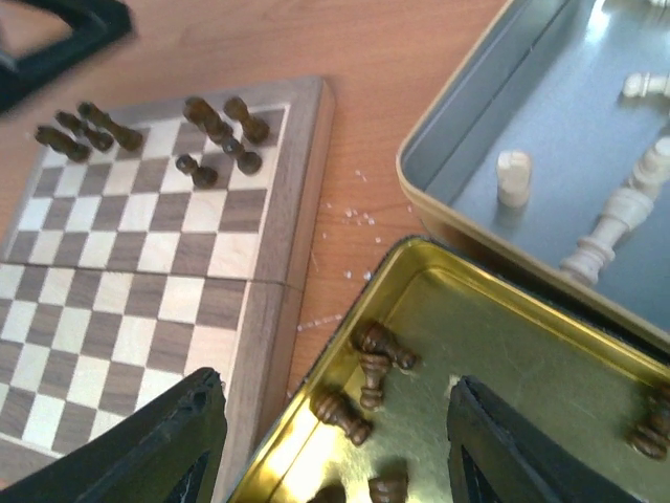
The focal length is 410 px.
**how far do the fingers have to go forward to get to the gold-lined tin at pixel [576, 379]
Give it in centimeters.**
6.5

**To get my fingers lined up with the gold-lined tin at pixel [576, 379], which way and how far do I move sideways, in centimeters? Count left as positive.**
-10.6

**Please report the distance between the lens and the dark pawn at pixel [101, 140]. Give it in centimeters.**
32.7

**left or right of the gripper, the board at pixel [142, 278]?**
left

**The gripper must shift which way to line up with the dark pawn at pixel [101, 140], left or right?**
left

**how far ahead along the gripper direction is the board at pixel [142, 278]
Give it in centimeters.**
16.2

